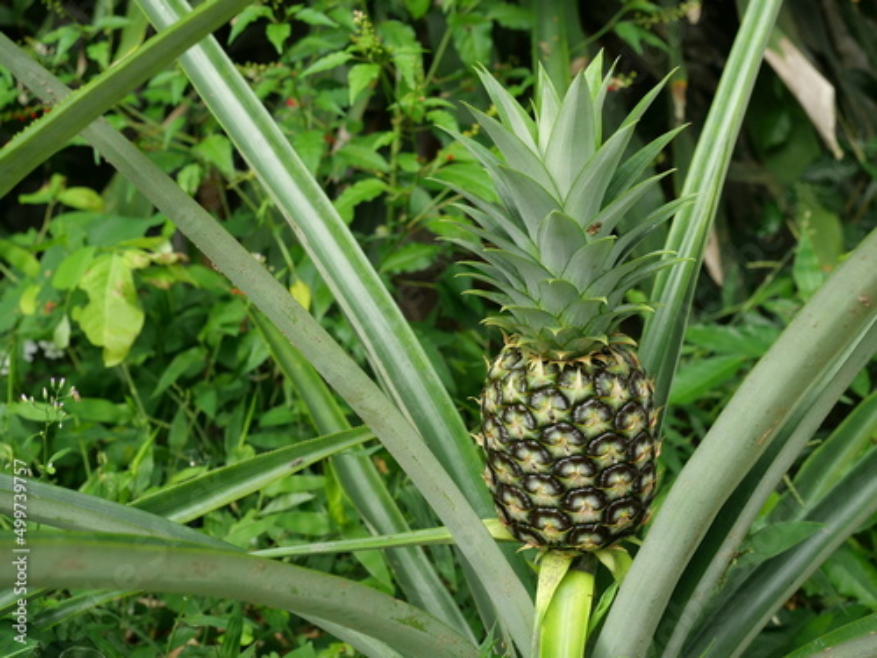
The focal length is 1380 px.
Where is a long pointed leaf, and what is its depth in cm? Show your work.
Pixel: (341, 274)
Endpoints: (172, 0), (520, 637)
Size in the image = sqrt((520 - 172)^2 + (637 - 0)^2) = 726 px
Real size: about 49.3 cm
Distance from the camera = focal length * real size / size in the image = 1380 * 49.3 / 726 = 93.7 cm
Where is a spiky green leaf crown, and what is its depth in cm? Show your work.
Pixel: (563, 214)
Endpoints: (542, 71), (563, 355)
Size in the image = sqrt((563 - 542)^2 + (355 - 71)^2) = 285 px
Real size: about 18.4 cm
Distance from the camera = focal length * real size / size in the image = 1380 * 18.4 / 285 = 89.1 cm
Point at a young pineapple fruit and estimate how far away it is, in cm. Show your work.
Pixel: (567, 316)
Endpoints: (542, 74), (574, 548)
Size in the image = sqrt((574 - 542)^2 + (548 - 74)^2) = 475 px
Real size: about 30.9 cm
Distance from the camera = focal length * real size / size in the image = 1380 * 30.9 / 475 = 89.8 cm
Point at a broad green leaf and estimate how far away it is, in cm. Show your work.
Pixel: (111, 307)
Endpoints: (107, 255), (114, 364)
Size in the image = sqrt((114 - 107)^2 + (364 - 255)^2) = 109 px
Real size: about 9.9 cm
Distance from the camera = focal length * real size / size in the image = 1380 * 9.9 / 109 = 125.3 cm
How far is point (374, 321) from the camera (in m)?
0.931
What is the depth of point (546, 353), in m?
0.917
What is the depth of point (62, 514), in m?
0.802
